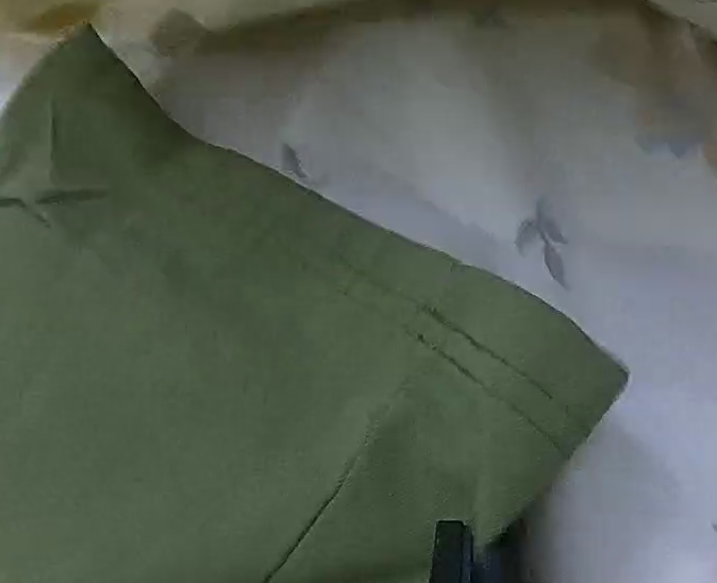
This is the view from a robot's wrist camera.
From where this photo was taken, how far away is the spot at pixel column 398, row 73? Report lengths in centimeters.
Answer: 17.9 cm.
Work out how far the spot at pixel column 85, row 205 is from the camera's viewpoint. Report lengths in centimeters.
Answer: 18.6 cm.
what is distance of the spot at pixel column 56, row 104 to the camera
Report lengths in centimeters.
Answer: 20.0 cm.
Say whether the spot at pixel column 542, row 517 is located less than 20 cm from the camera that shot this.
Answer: Yep.
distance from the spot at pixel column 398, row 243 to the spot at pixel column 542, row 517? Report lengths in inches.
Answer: 2.7 in.
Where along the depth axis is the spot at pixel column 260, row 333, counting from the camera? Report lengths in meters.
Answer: 0.156 m.
